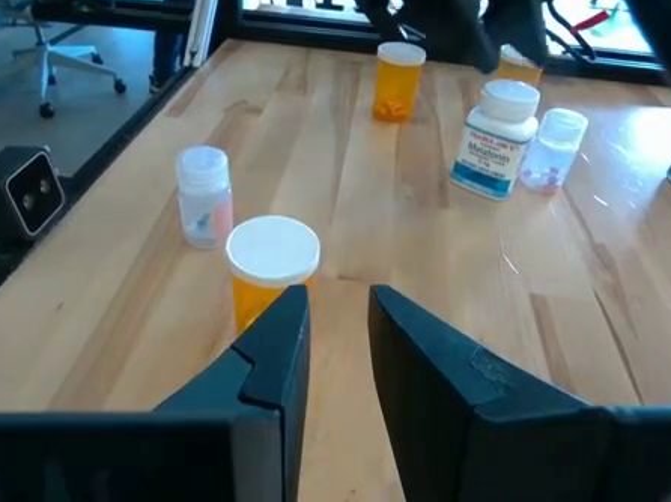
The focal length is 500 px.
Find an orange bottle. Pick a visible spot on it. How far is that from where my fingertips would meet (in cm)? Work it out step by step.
Where the fingertips would meet: pixel (356, 318), depth ≈ 10.9 cm
Orange bottle: pixel (273, 268), depth ≈ 22.2 cm
Ahead = object depth − fingertip depth = 22.2 − 10.9 = 11.3 cm
Right of the fingertips ≈ -2.6 cm
Down from the fingertips ≈ -0.3 cm
Distance = √(ahead² + right² + down²) = √(11.3² + (-2.6)² + (-0.3)²) = 11.6 cm
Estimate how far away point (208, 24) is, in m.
0.592
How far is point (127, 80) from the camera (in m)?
2.528
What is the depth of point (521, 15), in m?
0.370
